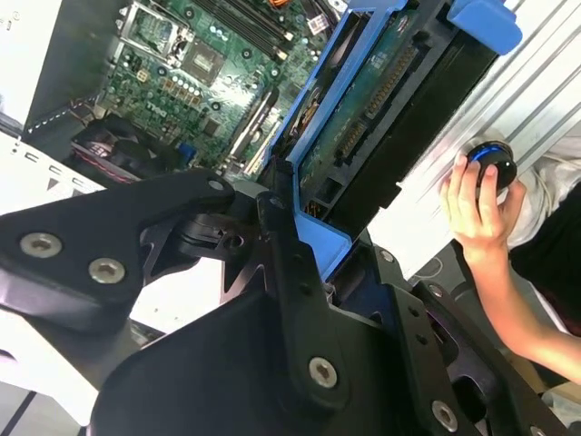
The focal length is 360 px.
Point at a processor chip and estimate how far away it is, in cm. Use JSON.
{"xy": [202, 64], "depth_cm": 42.5}
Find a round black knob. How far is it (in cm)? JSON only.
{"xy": [493, 152], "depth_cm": 45.7}
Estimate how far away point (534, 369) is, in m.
1.84
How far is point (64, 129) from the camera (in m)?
0.37
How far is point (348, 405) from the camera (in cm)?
6.6
